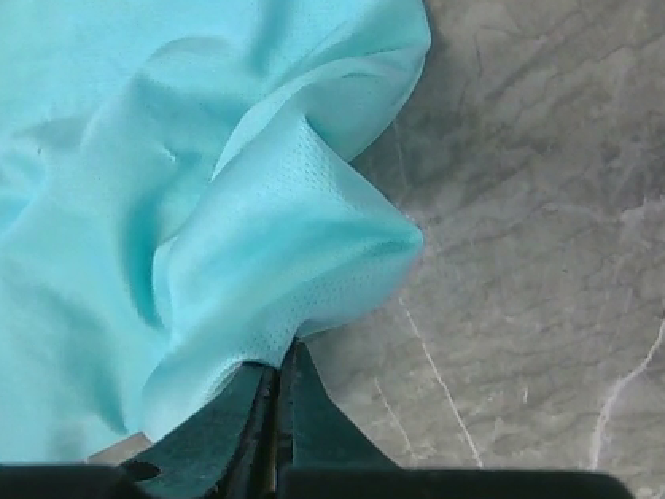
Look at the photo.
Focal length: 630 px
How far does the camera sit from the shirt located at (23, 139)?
The camera is 22.0 centimetres from the shirt located at (23, 139).
